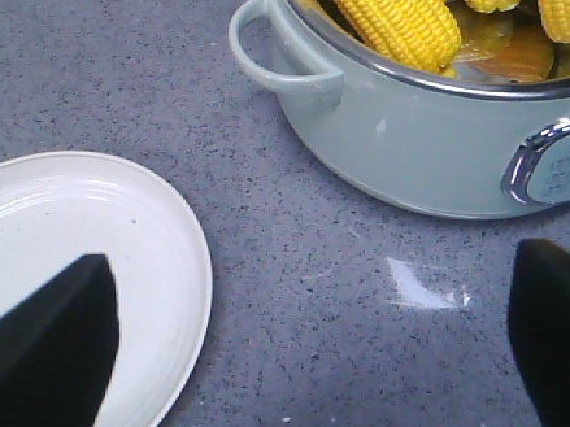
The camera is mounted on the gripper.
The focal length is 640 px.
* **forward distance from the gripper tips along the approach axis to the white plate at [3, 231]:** 25 cm
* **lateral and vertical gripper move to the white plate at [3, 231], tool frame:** 19 cm left, 13 cm down
